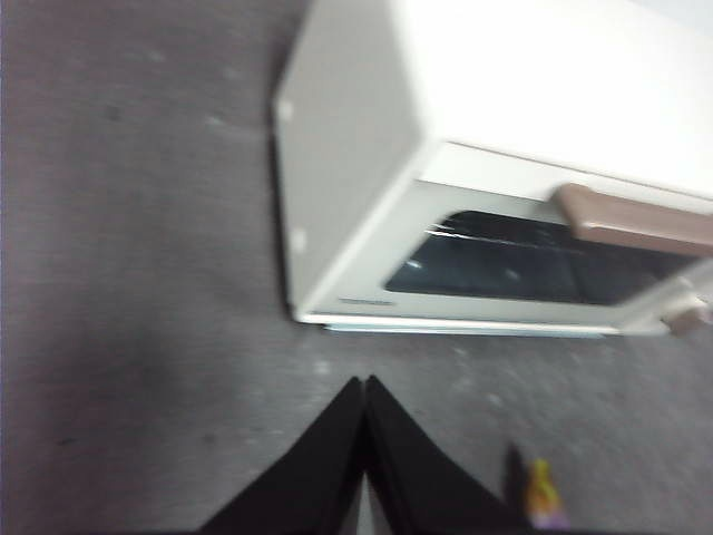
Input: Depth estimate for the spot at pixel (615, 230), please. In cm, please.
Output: 23.7 centimetres
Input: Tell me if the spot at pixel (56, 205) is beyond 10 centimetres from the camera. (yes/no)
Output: yes
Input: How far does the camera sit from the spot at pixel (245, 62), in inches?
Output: 19.5 inches
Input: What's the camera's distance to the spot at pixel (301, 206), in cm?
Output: 33.7 centimetres
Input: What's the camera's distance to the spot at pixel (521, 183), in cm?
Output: 23.7 centimetres
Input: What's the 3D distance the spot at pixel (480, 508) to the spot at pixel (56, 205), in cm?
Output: 35.6 centimetres
